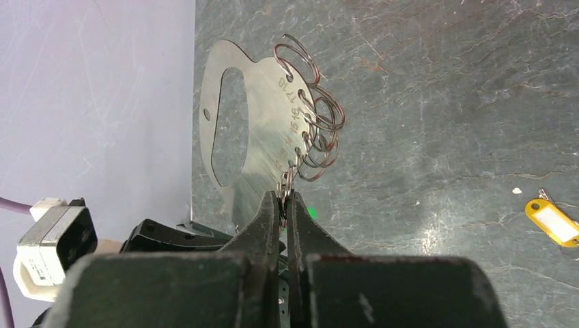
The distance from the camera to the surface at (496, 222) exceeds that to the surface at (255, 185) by 13 centimeters.
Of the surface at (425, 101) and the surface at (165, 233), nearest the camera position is the surface at (165, 233).
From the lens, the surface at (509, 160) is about 29 centimeters away.
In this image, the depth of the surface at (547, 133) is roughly 27 centimeters.
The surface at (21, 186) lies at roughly 55 centimeters from the camera.
